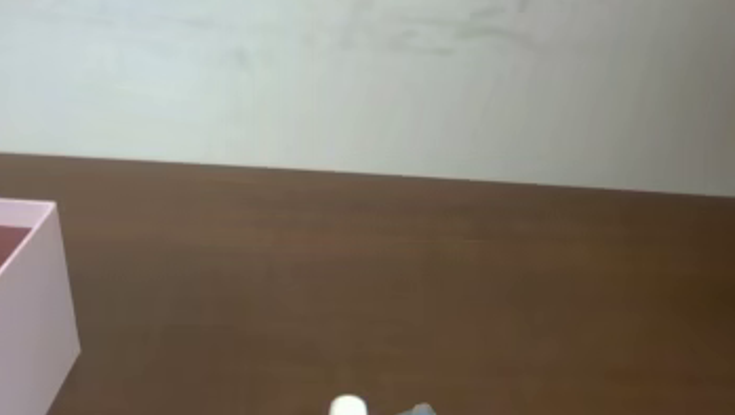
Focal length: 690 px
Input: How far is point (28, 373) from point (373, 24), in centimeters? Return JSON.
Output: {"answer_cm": 38.8}
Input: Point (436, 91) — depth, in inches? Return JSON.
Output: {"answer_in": 23.6}
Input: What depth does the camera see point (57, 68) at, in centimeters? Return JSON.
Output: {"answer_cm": 58.0}
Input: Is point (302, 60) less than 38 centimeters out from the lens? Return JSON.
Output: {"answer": false}
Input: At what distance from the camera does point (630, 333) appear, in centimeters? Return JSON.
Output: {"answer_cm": 43.6}
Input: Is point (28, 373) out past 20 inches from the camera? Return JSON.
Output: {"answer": false}
